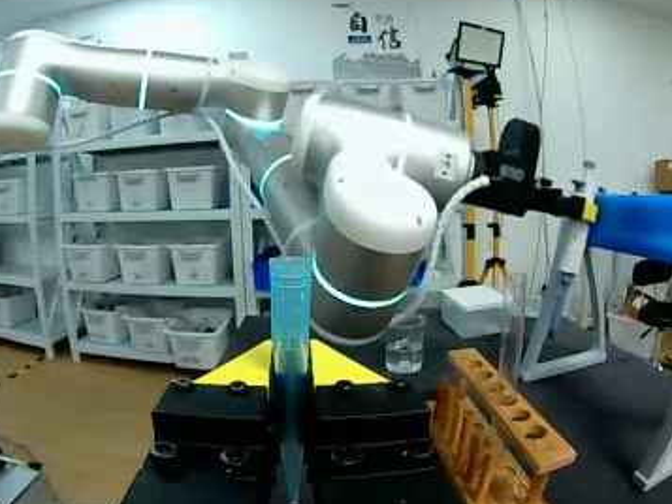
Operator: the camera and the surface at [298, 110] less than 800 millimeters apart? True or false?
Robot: False.
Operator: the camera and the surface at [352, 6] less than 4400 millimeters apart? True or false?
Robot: True.
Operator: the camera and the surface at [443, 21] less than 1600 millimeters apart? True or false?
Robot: False.
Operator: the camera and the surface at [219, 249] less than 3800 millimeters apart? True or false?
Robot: True.
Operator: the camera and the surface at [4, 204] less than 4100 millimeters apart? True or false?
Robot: True.
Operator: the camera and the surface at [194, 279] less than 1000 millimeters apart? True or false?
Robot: False.
